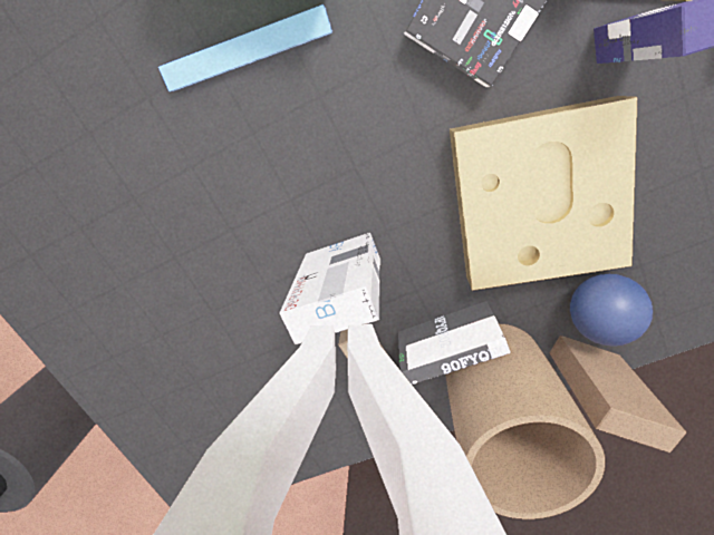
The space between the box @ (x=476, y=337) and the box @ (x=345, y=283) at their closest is 64 mm.
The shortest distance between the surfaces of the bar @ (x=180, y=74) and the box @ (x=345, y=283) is 132 mm.
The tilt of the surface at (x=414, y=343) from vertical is 0 deg.
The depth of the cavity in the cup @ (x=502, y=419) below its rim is 101 mm.
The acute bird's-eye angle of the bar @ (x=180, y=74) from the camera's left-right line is 18 deg.
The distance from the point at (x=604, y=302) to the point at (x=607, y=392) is 58 mm.
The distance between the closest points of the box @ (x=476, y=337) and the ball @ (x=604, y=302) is 52 mm.
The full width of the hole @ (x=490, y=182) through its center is 12 mm.
